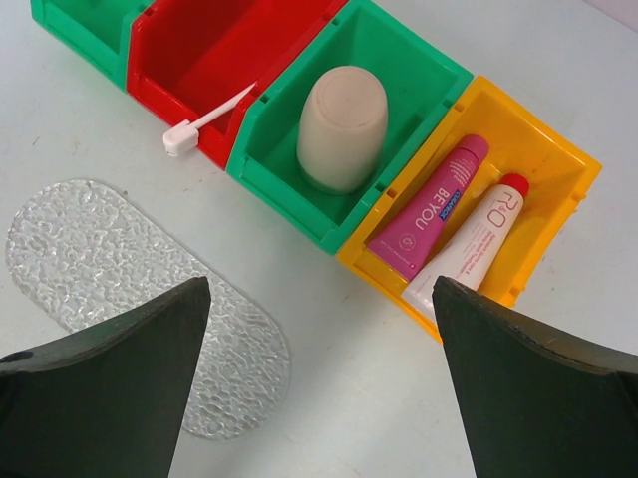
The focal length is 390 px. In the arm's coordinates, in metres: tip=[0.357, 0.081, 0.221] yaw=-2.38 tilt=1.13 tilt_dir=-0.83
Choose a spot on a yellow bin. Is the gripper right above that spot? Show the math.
Yellow bin: at (559, 171)
Spot straight below the gripper: (313, 315)
Error right in the image ≈ 0.198 m
Error up in the image ≈ 0.111 m
Image right, in the arm's axes = (cos(yaw), sin(yaw)) = (cos(-2.38), sin(-2.38)) = (-0.724, -0.690)
Image up, in the arm's axes = (-sin(yaw), cos(yaw)) = (0.690, -0.724)
Move = error right × image right + error up × image up = 0.198 × (-0.724, -0.690) + 0.111 × (0.690, -0.724) = (-0.067, -0.217) m
Goal = tip + move = (0.357, 0.081) + (-0.067, -0.217) = (0.290, -0.136) m
Length of the move = √((-0.067)² + (-0.217)²) = 0.227 m
Lined up (within 0.02 m)? 0.227 ≥ 0.02, so no
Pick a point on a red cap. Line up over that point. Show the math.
Red cap: at (512, 179)
Spot straight below the gripper: (313, 315)
Error right in the image ≈ 0.175 m
Error up in the image ≈ 0.115 m
Image right, in the arm's axes = (cos(yaw), sin(yaw)) = (cos(-2.38), sin(-2.38)) = (-0.724, -0.690)
Image up, in the arm's axes = (-sin(yaw), cos(yaw)) = (0.690, -0.724)
Move = error right × image right + error up × image up = 0.175 × (-0.724, -0.690) + 0.115 × (0.690, -0.724) = (-0.047, -0.204) m
Goal = tip + move = (0.357, 0.081) + (-0.047, -0.204) = (0.310, -0.123) m
Length of the move = √((-0.047)² + (-0.204)²) = 0.209 m
Already lined up (within 0.02 m)? 0.209 ≥ 0.02, so no
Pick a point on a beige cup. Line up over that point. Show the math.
Beige cup: at (344, 117)
Spot straight below the gripper: (313, 315)
Error right in the image ≈ 0.019 m
Error up in the image ≈ 0.127 m
Image right, in the arm's axes = (cos(yaw), sin(yaw)) = (cos(-2.38), sin(-2.38)) = (-0.724, -0.690)
Image up, in the arm's axes = (-sin(yaw), cos(yaw)) = (0.690, -0.724)
Move = error right × image right + error up × image up = 0.019 × (-0.724, -0.690) + 0.127 × (0.690, -0.724) = (0.074, -0.105) m
Goal = tip + move = (0.357, 0.081) + (0.074, -0.105) = (0.431, -0.024) m
Length of the move = √(0.074² + (-0.105)²) = 0.128 m
Already lined up (within 0.02 m)? 0.128 ≥ 0.02, so no
